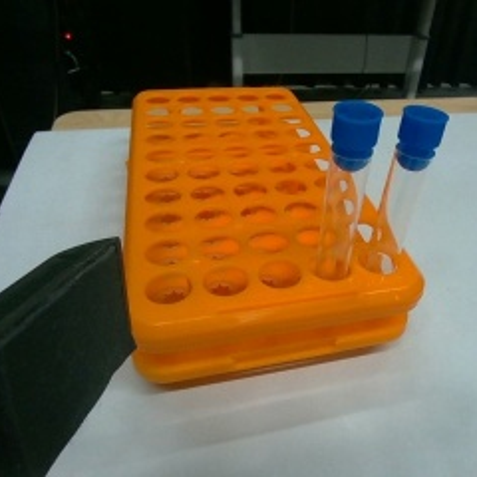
Tell me: the orange rack located at (235, 307) or the test tube located at (354, 132), which is nearer the camera?
Answer: The test tube.
